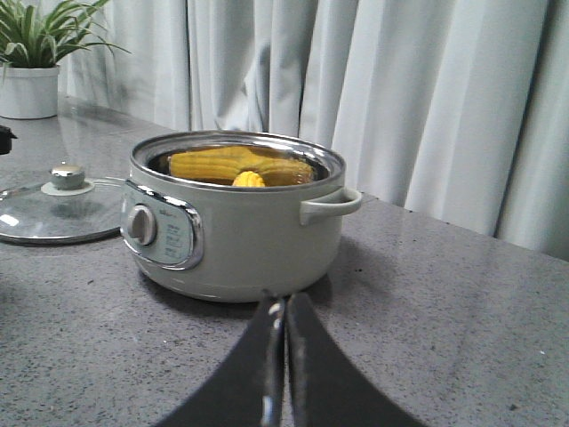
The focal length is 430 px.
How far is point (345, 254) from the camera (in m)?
0.575
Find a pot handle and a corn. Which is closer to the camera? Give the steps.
Pot handle: pixel (336, 204), depth ≈ 43.5 cm
Corn: pixel (247, 178), depth ≈ 53.3 cm
Depths: 43.5 < 53.3
Answer: pot handle
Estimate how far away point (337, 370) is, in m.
0.078
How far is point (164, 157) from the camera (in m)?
0.508
